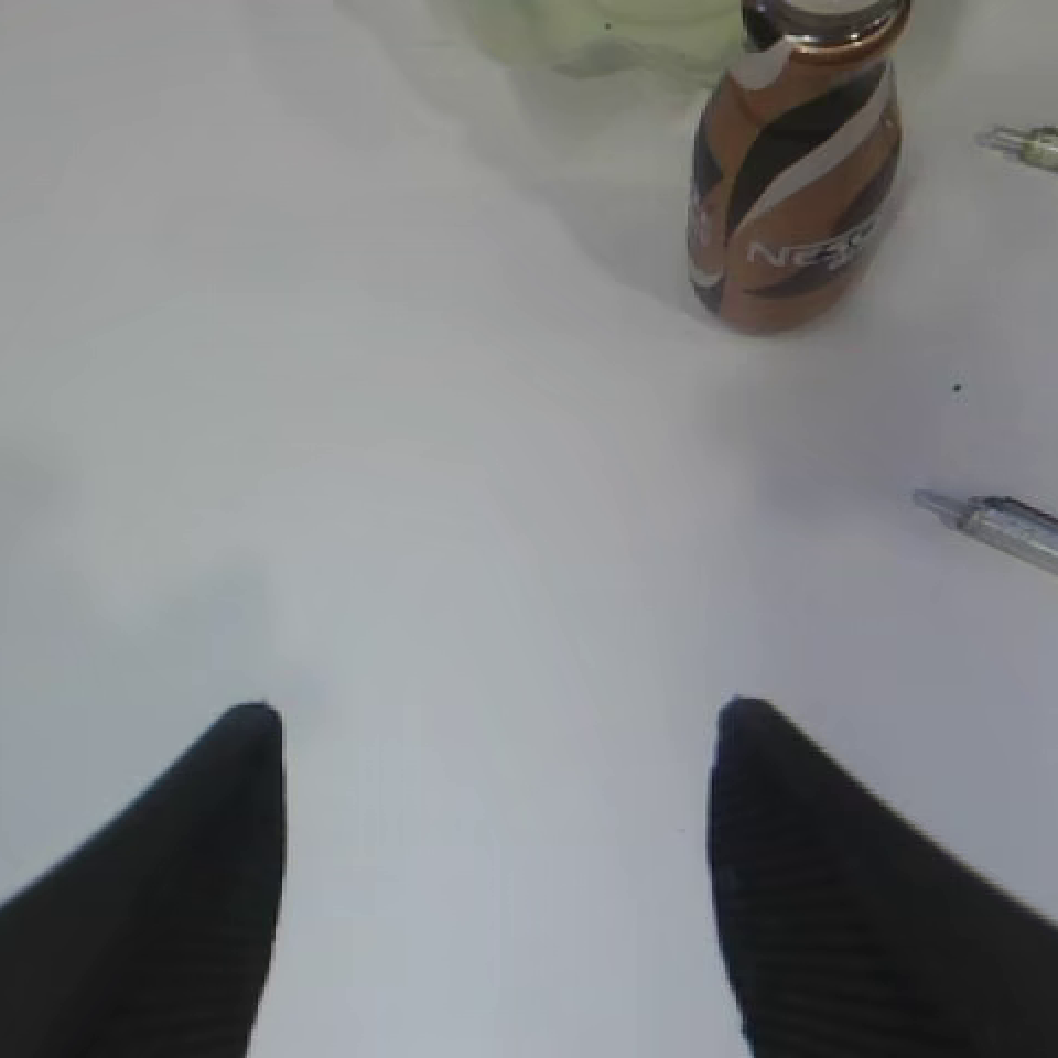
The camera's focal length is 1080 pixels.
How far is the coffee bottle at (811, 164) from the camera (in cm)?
28.6
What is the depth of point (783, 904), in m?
0.096
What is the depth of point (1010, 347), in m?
0.358
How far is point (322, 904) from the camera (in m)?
0.344
